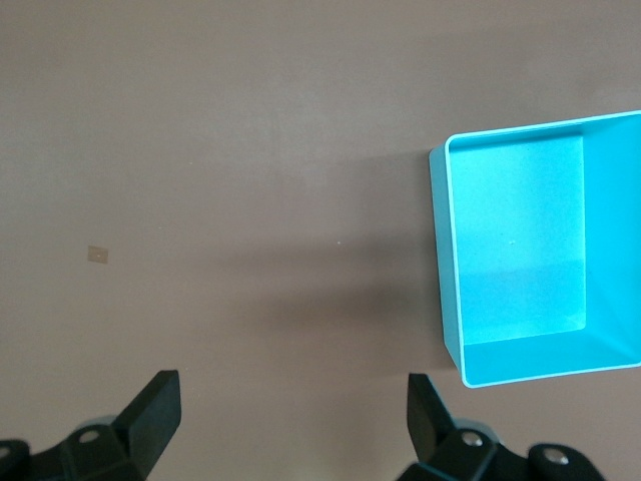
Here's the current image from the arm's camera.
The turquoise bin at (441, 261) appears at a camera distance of 547 millimeters.
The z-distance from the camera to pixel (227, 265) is 564 millimeters.
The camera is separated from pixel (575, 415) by 610 millimeters.
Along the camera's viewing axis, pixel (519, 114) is 538 millimeters out.
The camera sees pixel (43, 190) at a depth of 542 millimeters.
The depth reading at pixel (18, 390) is 587 millimeters.
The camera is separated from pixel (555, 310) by 585 millimeters.
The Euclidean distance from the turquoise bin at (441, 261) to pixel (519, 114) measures 232 millimeters.
